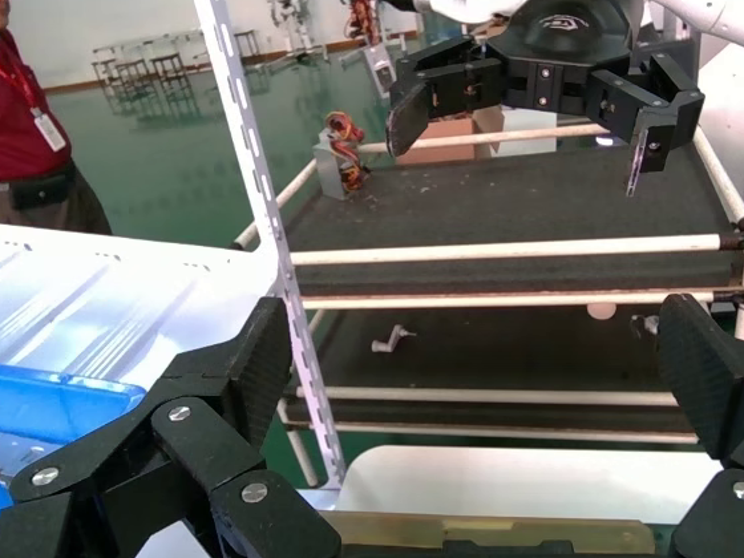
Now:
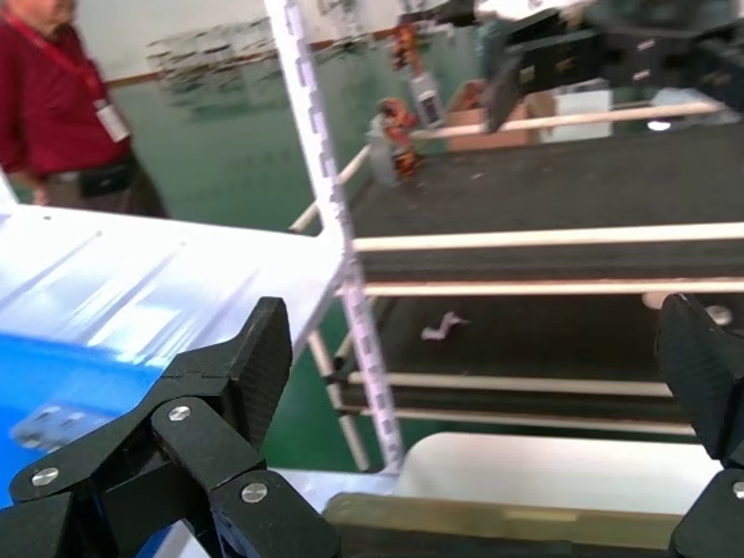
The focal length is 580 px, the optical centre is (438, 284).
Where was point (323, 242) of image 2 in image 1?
[260, 257]
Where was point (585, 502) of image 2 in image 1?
[522, 511]
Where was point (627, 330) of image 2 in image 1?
[568, 341]
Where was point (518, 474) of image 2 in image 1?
[458, 485]
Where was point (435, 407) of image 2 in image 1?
[381, 420]
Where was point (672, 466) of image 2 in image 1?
[614, 474]
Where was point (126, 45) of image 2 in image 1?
[69, 51]
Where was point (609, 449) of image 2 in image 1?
[546, 458]
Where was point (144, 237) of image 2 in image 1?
[74, 251]
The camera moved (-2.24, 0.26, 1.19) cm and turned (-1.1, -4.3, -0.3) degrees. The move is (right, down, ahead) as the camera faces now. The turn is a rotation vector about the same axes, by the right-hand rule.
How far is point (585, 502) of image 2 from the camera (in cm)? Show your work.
In image 1: (522, 511)
Lens distortion: small
Corrected for the turn = (522, 511) rotated by (1.1, 4.3, 0.3) degrees = (565, 502)
Parallax in x = 565 - 585 = -20 px
Pixels from centre = 565 - 438 = 127 px
Depth = (focal length × move right - pixels from centre × move ahead) / parallax = (580 × (-2.24) - 127 × 1.19) / (-20) = (-1299.2 - 151.13) / (-20) = -1450.33 / (-20) = 72.5 cm
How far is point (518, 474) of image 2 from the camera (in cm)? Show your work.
In image 1: (458, 485)
Lens distortion: small
Corrected for the turn = (458, 485) rotated by (1.1, 4.3, 0.3) degrees = (500, 474)
Parallax in x = 500 - 518 = -18 px
Pixels from centre = 500 - 438 = 62 px
Depth = (focal length × move right - pixels from centre × move ahead) / parallax = (580 × (-2.24) - 62 × 1.19) / (-18) = (-1299.2 - 73.78) / (-18) = -1372.98 / (-18) = 76.3 cm
